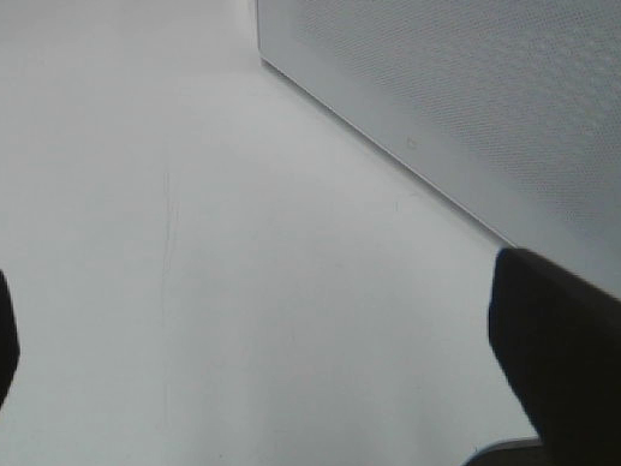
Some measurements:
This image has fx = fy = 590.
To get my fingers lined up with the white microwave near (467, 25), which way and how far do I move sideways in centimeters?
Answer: 12.4 centimetres to the right
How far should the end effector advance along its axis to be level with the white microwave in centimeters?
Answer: 24.1 centimetres
